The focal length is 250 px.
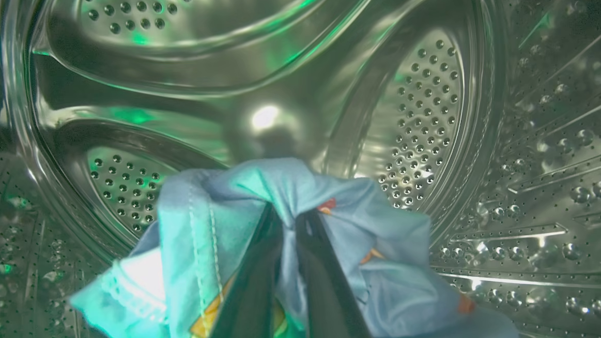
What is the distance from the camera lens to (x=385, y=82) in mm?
282

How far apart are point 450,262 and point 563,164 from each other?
0.157m

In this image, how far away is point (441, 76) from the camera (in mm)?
283

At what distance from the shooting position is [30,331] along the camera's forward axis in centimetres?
19.6

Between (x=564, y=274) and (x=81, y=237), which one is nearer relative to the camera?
(x=564, y=274)

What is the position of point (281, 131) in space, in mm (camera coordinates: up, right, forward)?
(43, -22, 286)

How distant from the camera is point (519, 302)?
0.236 meters

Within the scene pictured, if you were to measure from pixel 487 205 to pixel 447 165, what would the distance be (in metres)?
0.063

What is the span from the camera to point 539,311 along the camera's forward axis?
8.60 inches

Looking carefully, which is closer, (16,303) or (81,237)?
(16,303)

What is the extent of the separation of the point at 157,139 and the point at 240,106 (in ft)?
0.330

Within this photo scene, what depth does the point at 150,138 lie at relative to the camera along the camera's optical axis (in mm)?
277

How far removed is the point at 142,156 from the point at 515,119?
40.9 centimetres

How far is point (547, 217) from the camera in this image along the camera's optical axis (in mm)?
236

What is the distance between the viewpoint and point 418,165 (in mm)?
321

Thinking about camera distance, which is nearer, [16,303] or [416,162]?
[16,303]

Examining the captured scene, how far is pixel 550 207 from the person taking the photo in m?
0.235

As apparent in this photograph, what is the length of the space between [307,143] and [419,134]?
136mm

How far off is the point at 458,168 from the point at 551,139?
0.317ft

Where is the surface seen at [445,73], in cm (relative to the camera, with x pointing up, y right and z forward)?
(10.7, 16.3, 28.2)

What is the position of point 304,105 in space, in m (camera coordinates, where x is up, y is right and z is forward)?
(0.071, 0.003, 0.279)
